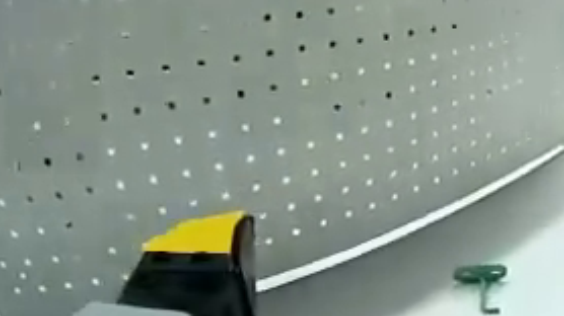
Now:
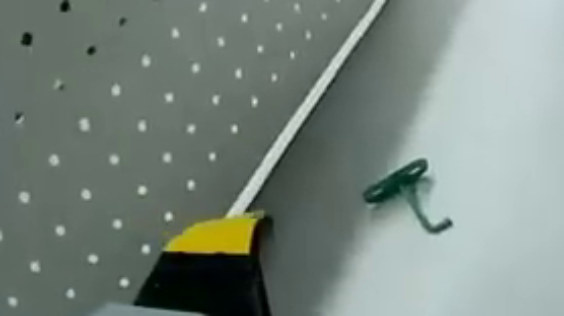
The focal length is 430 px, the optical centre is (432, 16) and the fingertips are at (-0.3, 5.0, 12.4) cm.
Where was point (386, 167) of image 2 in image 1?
[477, 262]
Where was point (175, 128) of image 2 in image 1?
[335, 183]
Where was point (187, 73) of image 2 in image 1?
[360, 158]
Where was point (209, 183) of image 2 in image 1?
[339, 228]
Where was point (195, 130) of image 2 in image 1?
[347, 192]
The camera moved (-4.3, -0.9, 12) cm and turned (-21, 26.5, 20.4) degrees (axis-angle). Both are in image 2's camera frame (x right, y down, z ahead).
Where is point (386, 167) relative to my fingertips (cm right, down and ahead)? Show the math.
In image 1: (477, 262)
Lens distortion: too large to triangulate
Estimated depth ≈ 26.9 cm
Right of the camera ≈ -3.0 cm
Down from the camera ≈ 10.0 cm
Offset = (right, down, depth) − fingertips = (-3.0, 10.0, 26.9) − (-0.3, 5.0, 12.4) = (-2.7, 5.0, 14.5) cm
If I closed now, would that point be between the fingertips? no
